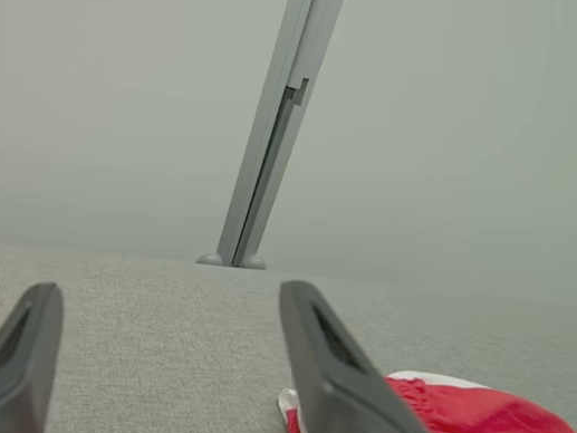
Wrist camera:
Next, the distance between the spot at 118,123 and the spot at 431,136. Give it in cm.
42.5 centimeters

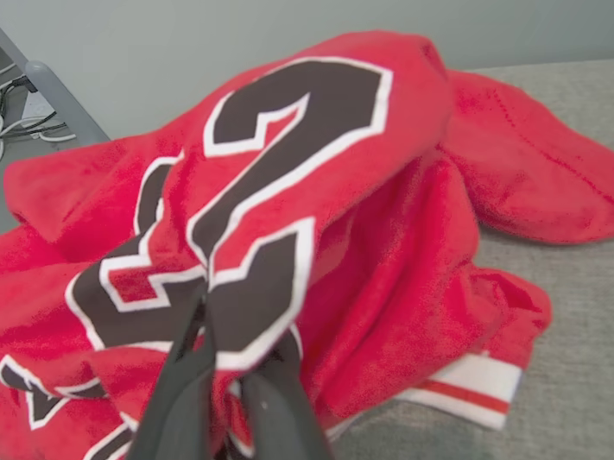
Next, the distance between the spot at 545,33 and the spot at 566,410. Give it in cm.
38.4 centimeters

